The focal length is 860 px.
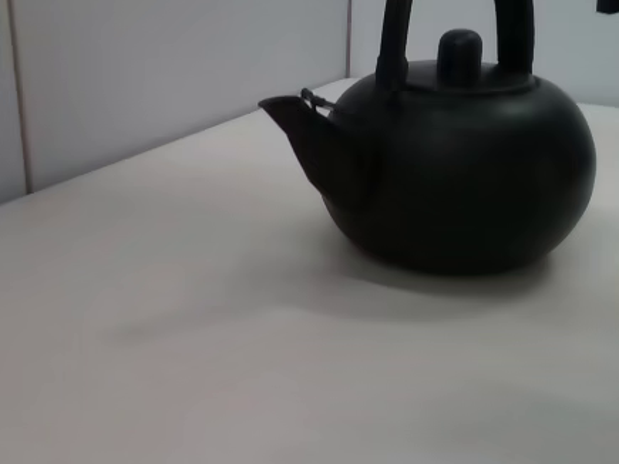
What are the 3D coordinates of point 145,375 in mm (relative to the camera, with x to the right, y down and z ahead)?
(-62, 54, 330)

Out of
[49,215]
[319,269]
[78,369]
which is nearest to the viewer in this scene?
[78,369]

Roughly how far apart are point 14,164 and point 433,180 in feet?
0.853

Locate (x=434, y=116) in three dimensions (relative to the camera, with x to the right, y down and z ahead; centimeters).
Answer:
(5.5, -5.1, 38.3)

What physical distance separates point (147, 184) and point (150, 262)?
121 mm

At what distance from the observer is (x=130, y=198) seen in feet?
1.684

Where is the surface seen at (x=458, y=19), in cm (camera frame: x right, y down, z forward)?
(13.3, -19.0, 77.5)

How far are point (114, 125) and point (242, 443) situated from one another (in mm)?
330

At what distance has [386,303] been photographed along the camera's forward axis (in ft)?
1.277

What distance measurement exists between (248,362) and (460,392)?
8.2cm

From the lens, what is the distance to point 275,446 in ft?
0.955

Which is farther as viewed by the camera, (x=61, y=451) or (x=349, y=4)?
(x=349, y=4)

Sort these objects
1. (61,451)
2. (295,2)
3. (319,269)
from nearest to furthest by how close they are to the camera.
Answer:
(61,451) → (319,269) → (295,2)

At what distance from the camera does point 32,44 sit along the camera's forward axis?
496 millimetres

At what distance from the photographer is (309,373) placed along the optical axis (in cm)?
33.4

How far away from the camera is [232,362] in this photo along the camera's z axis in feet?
1.117

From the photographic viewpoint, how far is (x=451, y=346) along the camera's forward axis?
35.4cm

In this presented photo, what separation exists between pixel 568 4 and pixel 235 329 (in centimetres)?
49.7

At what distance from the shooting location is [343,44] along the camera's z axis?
0.815 metres

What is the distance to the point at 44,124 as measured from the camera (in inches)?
20.41

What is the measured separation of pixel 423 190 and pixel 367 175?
2.6 centimetres

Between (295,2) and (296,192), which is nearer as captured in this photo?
(296,192)

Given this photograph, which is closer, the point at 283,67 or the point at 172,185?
the point at 172,185
